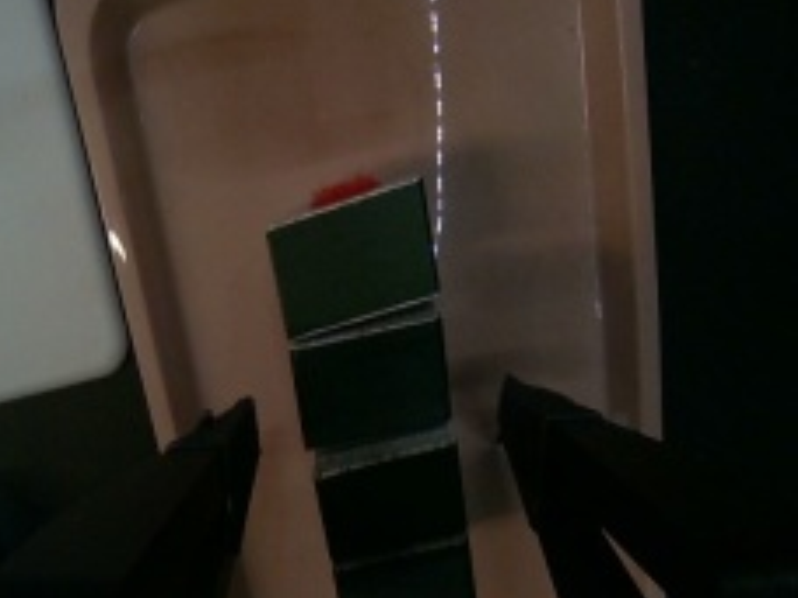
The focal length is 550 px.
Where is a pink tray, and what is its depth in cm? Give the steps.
Pixel: (533, 117)
Opposite edges: (139, 353), (656, 323)
Size in the image = √((656 − 139)² + (353 − 323)²) = 518 px
Real size ≈ 16.3 cm
Distance from the camera = focal length × real size / size in the image = 550 × 16.3 / 518 = 17.3 cm
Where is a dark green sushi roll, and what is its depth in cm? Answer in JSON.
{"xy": [369, 414], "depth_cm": 13.9}
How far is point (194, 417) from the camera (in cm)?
18.1
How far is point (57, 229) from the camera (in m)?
0.169
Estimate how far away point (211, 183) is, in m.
0.169
